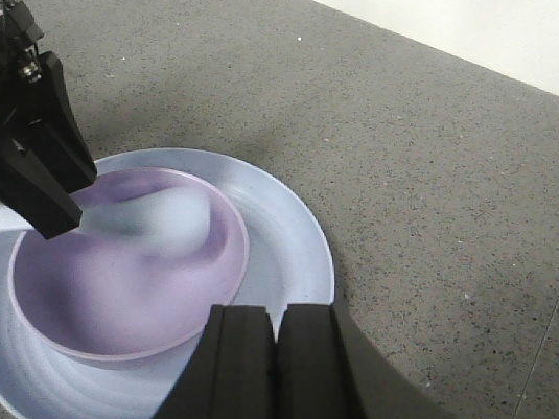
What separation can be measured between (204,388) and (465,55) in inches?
22.91

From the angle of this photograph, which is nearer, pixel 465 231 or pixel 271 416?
pixel 271 416

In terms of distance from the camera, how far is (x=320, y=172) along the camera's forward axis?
44.9 cm

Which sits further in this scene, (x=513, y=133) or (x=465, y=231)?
(x=513, y=133)

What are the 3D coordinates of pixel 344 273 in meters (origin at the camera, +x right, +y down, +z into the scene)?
(0.047, 0.047, 0.379)

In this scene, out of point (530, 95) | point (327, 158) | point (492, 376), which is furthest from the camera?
point (530, 95)

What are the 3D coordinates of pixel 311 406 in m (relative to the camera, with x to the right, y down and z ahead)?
(0.005, 0.033, 0.087)

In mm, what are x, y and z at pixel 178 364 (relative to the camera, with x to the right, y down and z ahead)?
(-61, 94, 316)

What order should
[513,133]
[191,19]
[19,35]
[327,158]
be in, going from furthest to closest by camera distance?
[191,19] → [513,133] → [327,158] → [19,35]

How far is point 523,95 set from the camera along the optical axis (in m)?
0.55

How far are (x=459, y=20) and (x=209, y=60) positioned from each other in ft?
0.90

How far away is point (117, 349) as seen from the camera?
31.2cm

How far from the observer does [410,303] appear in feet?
1.21

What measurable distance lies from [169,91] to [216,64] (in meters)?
0.07

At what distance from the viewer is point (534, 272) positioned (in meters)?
0.40

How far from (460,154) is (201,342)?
42.6cm

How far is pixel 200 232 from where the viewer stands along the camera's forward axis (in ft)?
1.17

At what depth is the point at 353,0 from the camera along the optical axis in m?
0.63

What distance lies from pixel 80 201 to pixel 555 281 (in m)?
0.34

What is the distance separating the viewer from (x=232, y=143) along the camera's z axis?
1.529ft

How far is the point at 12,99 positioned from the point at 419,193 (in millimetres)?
312

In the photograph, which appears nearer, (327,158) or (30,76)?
(30,76)

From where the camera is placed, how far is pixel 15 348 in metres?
0.31
